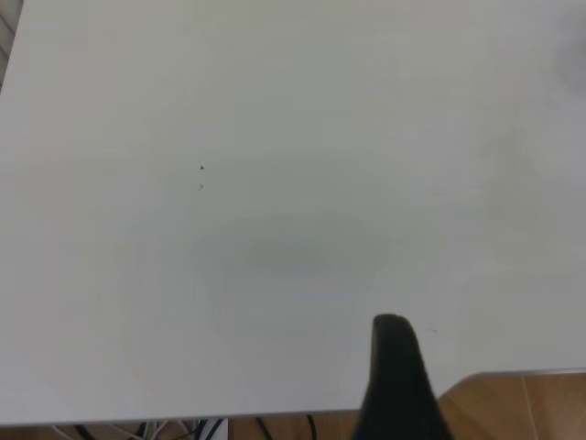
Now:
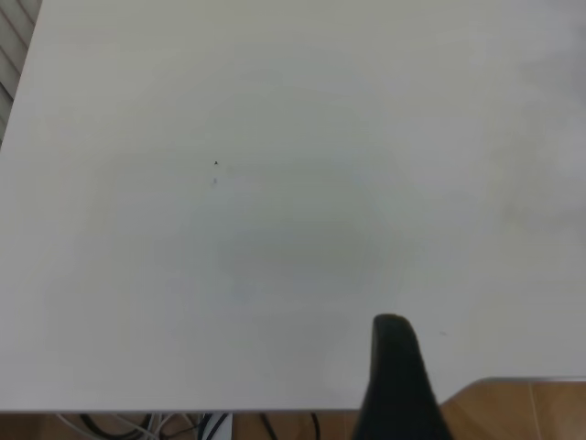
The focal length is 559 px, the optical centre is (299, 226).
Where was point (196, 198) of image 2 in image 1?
[184, 203]
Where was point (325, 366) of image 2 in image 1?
[319, 367]
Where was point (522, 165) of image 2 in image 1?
[508, 160]
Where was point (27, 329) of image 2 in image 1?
[16, 341]
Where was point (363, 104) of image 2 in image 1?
[349, 103]
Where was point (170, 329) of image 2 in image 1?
[162, 336]
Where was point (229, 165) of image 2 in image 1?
[216, 169]
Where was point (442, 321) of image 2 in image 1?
[434, 318]
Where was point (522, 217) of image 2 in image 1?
[510, 212]
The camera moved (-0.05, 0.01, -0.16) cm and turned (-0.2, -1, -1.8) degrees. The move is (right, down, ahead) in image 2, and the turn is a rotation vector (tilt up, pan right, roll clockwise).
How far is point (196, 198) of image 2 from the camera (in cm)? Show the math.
In image 1: (184, 203)
Lens distortion: small
Corrected for the turn = (184, 203) rotated by (0.2, 1, 1.8) degrees = (195, 198)
Parallax in x = 195 − 196 = -1 px, too small to triangulate
Estimated depth ≈ 54.5 cm
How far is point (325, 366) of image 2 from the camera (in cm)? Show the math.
In image 1: (319, 367)
Lens distortion: small
Corrected for the turn = (319, 367) rotated by (0.2, 1, 1.8) degrees = (324, 366)
Parallax in x = 324 − 325 = -1 px, too small to triangulate
Estimated depth ≈ 47.1 cm
